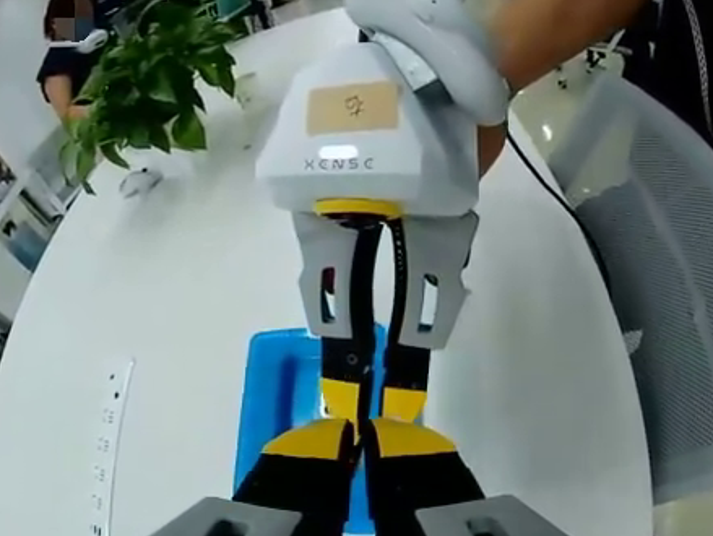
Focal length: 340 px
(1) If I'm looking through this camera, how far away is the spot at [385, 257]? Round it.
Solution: 38 cm
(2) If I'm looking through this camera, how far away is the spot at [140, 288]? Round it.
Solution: 46 cm
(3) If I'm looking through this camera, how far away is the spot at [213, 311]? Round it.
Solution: 40 cm
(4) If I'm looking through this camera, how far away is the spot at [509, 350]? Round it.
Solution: 28 cm
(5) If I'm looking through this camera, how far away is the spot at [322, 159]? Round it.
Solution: 9 cm
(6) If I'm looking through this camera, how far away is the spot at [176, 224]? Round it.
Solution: 53 cm
